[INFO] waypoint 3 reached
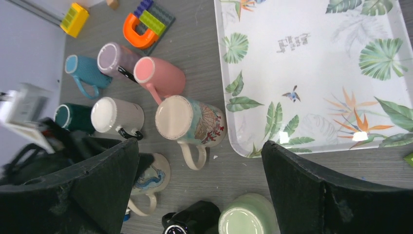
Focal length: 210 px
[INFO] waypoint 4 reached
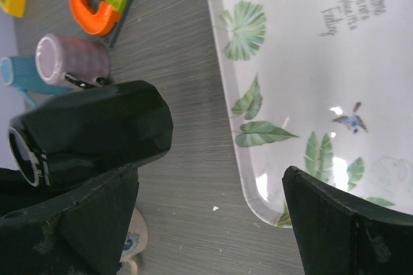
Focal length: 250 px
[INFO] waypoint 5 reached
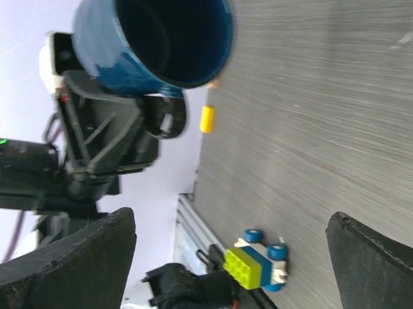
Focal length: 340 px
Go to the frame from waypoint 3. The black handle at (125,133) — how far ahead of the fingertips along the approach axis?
20.6 cm along the approach axis.
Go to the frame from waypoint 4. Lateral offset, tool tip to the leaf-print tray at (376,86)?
15.6 cm right or so.
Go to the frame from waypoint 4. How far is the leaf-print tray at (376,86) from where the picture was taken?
Depth: 23.2 cm.
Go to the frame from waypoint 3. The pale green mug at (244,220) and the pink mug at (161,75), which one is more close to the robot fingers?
The pale green mug is closer.
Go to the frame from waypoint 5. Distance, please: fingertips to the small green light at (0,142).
Roughly 29.2 cm.
